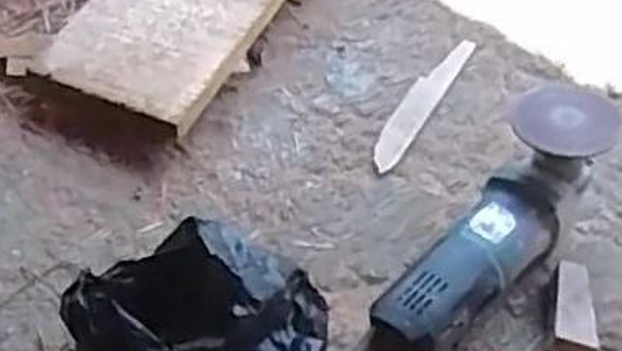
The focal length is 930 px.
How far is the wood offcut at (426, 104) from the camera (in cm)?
94.3
